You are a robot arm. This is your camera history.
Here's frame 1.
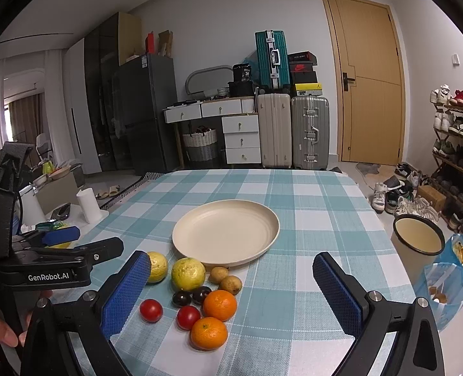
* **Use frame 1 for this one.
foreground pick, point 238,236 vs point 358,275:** Point 358,275.
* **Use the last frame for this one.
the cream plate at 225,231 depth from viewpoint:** 372 mm.
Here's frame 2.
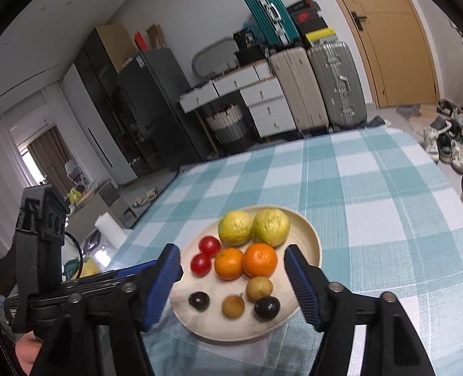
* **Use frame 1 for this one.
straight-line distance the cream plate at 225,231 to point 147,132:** 1993 mm.
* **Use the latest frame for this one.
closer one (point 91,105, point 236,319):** Point 236,319.
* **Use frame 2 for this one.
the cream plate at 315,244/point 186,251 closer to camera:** The cream plate at 315,244.
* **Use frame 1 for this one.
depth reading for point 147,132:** 1991 mm.
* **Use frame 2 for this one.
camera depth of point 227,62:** 1692 mm.
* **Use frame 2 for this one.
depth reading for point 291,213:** 249 mm.
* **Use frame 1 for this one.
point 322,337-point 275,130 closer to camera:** Point 322,337.
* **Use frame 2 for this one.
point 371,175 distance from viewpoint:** 267 mm.
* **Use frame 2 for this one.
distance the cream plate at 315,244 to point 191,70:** 2339 mm.
